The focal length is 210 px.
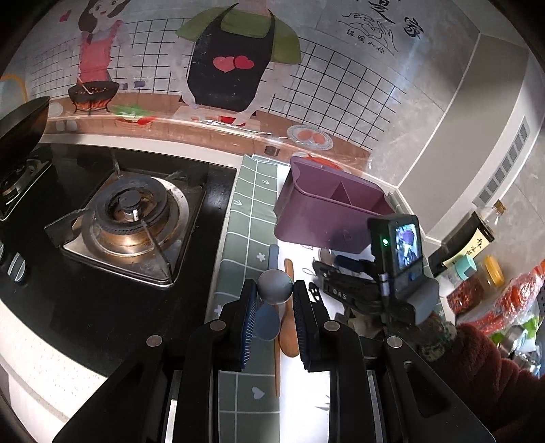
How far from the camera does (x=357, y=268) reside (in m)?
0.30

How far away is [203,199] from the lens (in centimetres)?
33.8

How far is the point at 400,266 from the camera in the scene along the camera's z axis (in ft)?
0.59

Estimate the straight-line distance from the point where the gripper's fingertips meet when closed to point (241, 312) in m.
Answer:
0.04

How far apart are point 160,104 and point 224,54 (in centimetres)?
19.1

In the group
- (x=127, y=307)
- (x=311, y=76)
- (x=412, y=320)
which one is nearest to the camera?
(x=412, y=320)

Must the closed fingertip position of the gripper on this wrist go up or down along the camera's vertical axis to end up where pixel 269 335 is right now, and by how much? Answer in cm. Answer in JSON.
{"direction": "down", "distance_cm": 8.9}

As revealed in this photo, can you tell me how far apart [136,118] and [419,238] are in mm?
615

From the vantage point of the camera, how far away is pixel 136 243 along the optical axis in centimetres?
23.6

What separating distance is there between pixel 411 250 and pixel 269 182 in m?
0.32

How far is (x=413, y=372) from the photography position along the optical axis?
45 mm

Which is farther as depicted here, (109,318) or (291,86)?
(291,86)

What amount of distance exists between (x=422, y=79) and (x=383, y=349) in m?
0.57

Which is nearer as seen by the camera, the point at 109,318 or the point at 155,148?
the point at 109,318

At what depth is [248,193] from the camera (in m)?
0.39

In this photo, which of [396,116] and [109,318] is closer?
[109,318]

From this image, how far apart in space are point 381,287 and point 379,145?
16.67 inches

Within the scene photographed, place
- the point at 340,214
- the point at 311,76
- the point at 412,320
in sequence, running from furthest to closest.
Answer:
1. the point at 311,76
2. the point at 340,214
3. the point at 412,320

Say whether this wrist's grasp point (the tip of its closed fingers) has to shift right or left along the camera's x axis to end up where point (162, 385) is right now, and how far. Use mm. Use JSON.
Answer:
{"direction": "left", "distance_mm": 36}

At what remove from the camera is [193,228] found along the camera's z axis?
0.959ft

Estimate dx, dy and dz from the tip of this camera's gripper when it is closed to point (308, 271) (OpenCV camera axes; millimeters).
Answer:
(54, 28, 186)

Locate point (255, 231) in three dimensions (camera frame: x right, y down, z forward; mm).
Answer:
(-29, 2, 330)

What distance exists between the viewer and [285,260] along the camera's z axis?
313mm

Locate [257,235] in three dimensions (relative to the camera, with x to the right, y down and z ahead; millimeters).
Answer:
(-25, 7, 327)

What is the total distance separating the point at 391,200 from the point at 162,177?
58.6 cm

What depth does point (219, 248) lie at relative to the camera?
0.946 ft

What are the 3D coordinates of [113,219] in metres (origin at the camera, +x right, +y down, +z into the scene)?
(-0.218, -0.015, 0.226)
